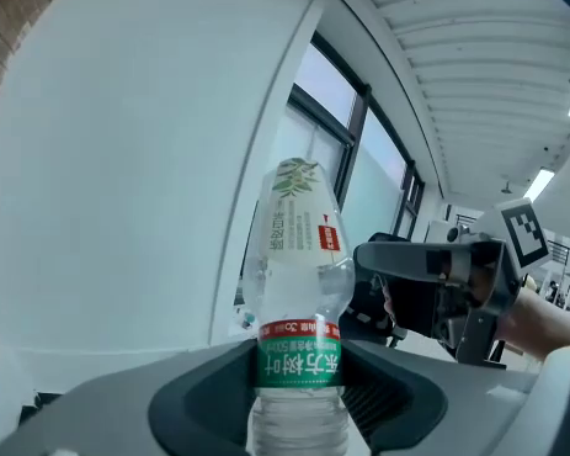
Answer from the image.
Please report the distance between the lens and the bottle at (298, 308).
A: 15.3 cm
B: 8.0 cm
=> B
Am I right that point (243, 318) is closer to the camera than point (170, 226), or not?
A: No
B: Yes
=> A
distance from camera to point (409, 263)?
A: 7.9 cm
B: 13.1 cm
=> B
